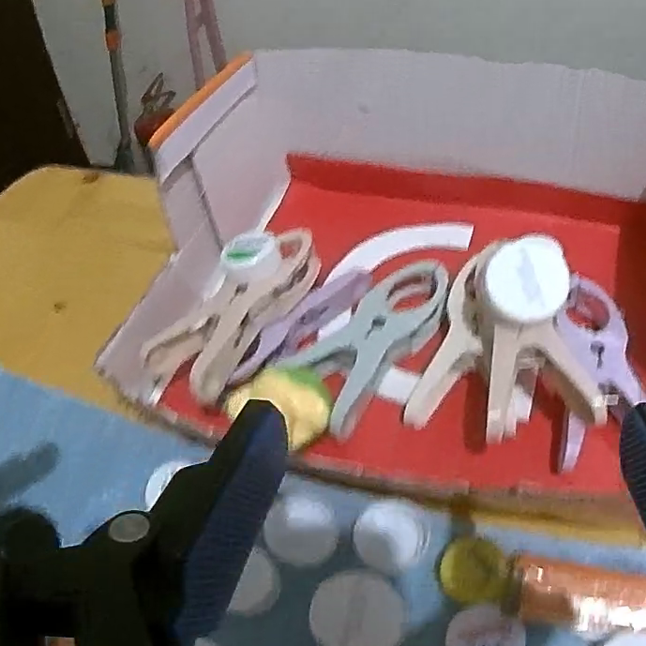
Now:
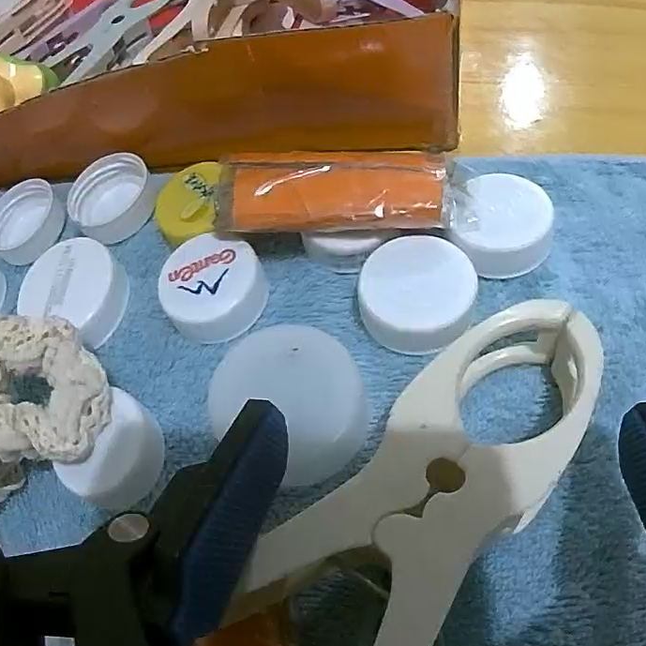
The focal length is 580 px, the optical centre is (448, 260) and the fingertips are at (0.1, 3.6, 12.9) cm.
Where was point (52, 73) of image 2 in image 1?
[327, 393]
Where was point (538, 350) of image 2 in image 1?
out of view
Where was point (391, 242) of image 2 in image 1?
[621, 635]
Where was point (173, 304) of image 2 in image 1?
out of view
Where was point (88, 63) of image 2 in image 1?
[356, 383]
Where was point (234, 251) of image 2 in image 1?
[510, 626]
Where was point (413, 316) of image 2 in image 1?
out of view
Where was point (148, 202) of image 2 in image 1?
[429, 558]
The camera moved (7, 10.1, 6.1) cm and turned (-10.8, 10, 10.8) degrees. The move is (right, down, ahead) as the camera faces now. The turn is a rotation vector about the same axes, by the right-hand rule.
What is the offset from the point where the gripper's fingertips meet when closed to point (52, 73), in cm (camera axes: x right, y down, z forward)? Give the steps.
In image 1: (327, 393)
Lens distortion: too large to triangulate
Depth ≈ 18.4 cm
Right of the camera ≈ -15.9 cm
Down from the camera ≈ -7.5 cm
Offset = (right, down, depth) − fingertips = (-15.9, -7.5, 18.4) − (0.1, 3.6, 12.9) = (-16.0, -11.1, 5.5) cm
Would closing now pinch that exact spot? no
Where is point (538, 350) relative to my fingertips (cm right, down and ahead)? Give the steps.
In image 1: out of view, so can't triangulate
Depth ≈ 14.2 cm
Right of the camera = (x − centre x) × depth ÷ focal length = (538 − 448) × 14.2 ÷ 580 = 2.2 cm
Down from the camera = (y − centre y) × depth ÷ focal length = (350 − 260) × 14.2 ÷ 580 = 2.2 cm
Offset = (right, down, depth) − fingertips = (2.2, 2.2, 14.2) − (0.1, 3.6, 12.9) = (2.1, -1.4, 1.3) cm
Would closing now pinch that exact spot? no
